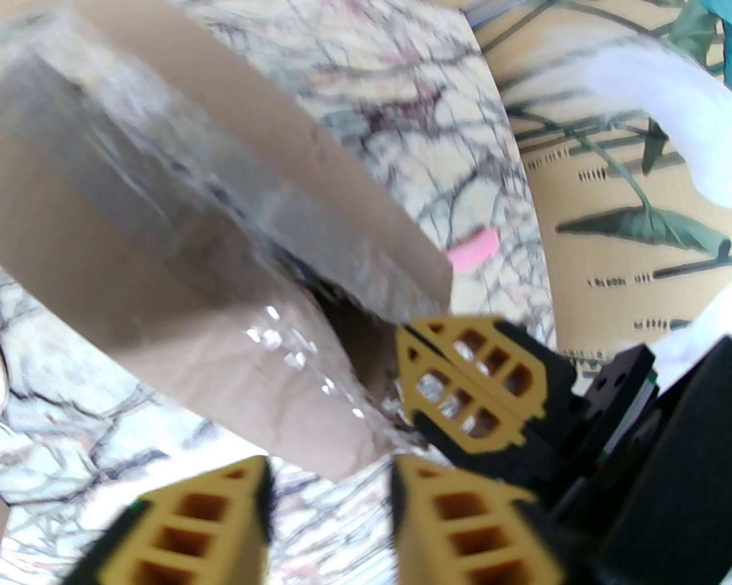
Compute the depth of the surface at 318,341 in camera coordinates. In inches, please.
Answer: 5.5 in
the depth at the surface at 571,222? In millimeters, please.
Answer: 569 mm
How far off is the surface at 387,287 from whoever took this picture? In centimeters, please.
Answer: 15.8 cm
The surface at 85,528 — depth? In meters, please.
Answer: 0.221 m
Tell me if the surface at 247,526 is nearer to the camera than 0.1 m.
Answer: Yes
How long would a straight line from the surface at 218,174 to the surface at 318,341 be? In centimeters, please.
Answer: 7.0 cm
